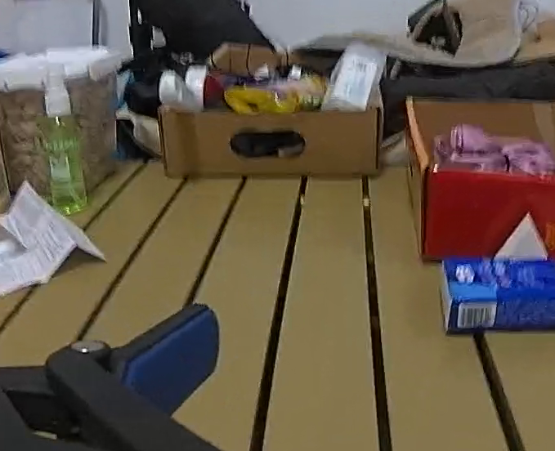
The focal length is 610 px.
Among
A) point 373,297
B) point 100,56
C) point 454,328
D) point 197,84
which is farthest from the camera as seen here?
point 197,84

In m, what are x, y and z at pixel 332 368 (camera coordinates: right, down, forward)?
(0.027, 0.076, 0.319)

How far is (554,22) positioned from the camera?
925 mm

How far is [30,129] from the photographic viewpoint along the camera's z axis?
0.51 m

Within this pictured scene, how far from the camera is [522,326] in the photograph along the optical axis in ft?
1.06

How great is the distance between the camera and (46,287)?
0.41m

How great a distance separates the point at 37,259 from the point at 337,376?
0.817ft

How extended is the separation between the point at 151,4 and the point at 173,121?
0.41 meters

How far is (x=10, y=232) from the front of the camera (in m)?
0.48

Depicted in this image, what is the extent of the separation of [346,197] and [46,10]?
0.91 m

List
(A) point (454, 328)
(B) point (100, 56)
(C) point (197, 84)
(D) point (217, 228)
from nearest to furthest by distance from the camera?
1. (A) point (454, 328)
2. (D) point (217, 228)
3. (B) point (100, 56)
4. (C) point (197, 84)

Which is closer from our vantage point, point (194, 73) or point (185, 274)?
point (185, 274)

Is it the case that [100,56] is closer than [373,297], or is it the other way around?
[373,297]

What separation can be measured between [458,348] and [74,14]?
1.07 m

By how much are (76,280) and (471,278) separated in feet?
0.86

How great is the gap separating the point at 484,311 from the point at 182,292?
190 millimetres

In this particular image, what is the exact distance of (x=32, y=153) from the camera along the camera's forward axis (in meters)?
0.52

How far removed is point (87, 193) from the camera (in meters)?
0.56

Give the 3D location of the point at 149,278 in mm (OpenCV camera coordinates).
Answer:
(-89, 37, 414)

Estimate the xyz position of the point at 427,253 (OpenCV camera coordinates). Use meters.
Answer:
(0.102, 0.020, 0.411)

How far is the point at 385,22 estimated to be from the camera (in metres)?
1.07

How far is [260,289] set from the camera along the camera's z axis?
398 millimetres

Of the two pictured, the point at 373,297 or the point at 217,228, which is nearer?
the point at 373,297
